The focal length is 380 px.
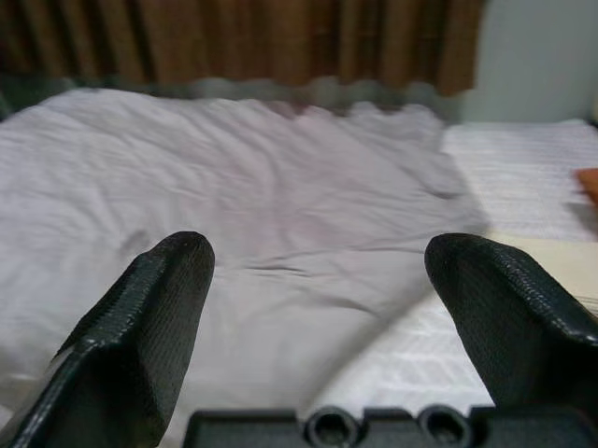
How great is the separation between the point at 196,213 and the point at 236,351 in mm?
339

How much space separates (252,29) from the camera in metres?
1.097

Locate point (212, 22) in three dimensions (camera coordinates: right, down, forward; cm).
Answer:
(-26.0, -59.0, 112.1)

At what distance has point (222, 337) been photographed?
42.5 centimetres

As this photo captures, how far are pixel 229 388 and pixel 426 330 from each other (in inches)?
9.73

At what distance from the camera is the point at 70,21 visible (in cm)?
111.5

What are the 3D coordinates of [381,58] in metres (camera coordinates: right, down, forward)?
(0.222, -0.440, 1.021)

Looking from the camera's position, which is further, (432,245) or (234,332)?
(234,332)

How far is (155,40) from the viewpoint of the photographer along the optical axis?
1.085 meters

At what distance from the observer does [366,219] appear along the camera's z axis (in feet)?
2.149

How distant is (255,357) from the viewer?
407 millimetres

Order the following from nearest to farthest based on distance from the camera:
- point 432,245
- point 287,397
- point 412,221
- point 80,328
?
point 80,328 < point 432,245 < point 287,397 < point 412,221

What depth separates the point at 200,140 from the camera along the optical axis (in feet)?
3.195

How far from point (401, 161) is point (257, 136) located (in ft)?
1.251

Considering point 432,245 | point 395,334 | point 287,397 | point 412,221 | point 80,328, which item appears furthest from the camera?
point 412,221

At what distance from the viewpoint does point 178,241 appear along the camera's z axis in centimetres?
9.1

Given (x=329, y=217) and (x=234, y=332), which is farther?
(x=329, y=217)

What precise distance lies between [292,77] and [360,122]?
22.3 centimetres

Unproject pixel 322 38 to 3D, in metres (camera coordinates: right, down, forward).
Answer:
(0.064, -0.508, 1.051)

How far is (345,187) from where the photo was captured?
0.772 m

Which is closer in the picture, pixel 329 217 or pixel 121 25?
pixel 329 217

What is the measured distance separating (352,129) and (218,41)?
511 millimetres

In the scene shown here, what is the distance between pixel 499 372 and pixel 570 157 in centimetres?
102.3
